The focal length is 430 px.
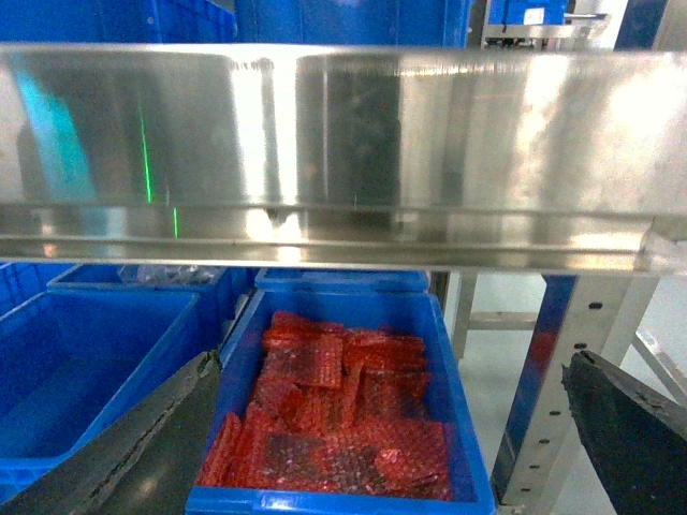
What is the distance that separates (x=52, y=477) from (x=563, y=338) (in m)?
0.423

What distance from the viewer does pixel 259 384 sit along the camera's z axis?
2.305ft

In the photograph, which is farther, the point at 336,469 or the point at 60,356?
the point at 60,356

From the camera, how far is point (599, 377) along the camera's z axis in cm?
8.8

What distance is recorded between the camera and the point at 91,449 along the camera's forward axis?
69 mm

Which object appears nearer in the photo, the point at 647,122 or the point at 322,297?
the point at 647,122

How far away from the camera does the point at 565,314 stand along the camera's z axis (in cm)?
39.1

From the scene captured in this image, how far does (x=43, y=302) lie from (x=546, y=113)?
0.959 meters

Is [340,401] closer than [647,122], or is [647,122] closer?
[647,122]

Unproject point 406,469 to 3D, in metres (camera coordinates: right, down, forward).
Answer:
(0.069, 0.250, 0.532)

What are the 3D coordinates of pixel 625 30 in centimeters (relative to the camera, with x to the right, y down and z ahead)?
(18.8, -16.2, 29.4)

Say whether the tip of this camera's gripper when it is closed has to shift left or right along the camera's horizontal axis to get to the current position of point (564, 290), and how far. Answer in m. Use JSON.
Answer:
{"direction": "right", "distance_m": 0.183}

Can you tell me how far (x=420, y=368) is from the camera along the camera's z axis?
73.3cm

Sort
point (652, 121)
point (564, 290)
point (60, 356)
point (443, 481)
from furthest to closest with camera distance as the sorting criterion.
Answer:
point (60, 356)
point (443, 481)
point (564, 290)
point (652, 121)

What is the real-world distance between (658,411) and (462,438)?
0.420 m

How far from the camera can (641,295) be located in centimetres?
35.6

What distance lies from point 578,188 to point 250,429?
548 mm

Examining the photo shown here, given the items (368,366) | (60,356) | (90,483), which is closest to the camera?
(90,483)

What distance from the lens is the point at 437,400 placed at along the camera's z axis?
0.599 m

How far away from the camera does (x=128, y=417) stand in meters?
0.076

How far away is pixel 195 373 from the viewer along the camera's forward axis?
8.9cm

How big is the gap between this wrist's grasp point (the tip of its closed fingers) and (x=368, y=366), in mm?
662

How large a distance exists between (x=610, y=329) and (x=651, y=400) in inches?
14.38

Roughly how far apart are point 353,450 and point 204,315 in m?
0.389

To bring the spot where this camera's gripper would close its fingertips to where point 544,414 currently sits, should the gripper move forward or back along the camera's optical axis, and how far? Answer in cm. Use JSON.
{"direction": "forward", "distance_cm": 38.5}

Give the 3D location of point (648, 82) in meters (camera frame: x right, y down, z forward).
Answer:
(0.125, -0.078, 0.180)

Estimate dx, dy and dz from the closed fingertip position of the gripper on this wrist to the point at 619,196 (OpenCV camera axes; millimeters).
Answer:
(121, -57, 105)
